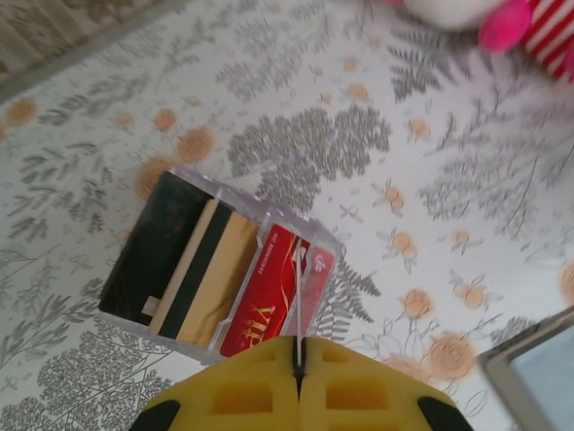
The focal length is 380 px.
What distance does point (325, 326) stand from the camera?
0.862 ft

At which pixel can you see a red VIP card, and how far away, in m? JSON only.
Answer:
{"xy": [273, 300], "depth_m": 0.237}

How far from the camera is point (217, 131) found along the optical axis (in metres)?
0.320

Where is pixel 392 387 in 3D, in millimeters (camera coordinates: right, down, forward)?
(19, 31, 67)

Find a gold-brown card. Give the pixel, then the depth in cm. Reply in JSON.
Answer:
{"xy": [221, 277], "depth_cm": 23.6}

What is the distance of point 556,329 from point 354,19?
290 mm

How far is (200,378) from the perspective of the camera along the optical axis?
7.0 centimetres

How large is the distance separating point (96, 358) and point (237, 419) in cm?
26.4

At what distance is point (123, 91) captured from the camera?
0.344 meters

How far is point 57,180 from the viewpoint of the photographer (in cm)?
32.5

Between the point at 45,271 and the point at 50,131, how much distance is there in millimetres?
129

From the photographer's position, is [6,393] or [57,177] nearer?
[6,393]

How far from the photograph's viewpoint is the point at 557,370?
22.8cm

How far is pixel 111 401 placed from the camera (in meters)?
0.265

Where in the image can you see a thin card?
(298, 287)

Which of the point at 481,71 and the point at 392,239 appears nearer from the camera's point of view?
the point at 392,239

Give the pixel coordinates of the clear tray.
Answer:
(319,245)

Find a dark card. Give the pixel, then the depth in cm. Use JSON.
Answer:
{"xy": [157, 248], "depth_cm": 22.8}

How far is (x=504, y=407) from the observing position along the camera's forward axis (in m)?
0.234

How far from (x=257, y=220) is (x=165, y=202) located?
0.060 m

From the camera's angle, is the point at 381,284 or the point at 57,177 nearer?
the point at 381,284

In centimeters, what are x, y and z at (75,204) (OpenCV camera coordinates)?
(-17.6, -0.9, 31.6)
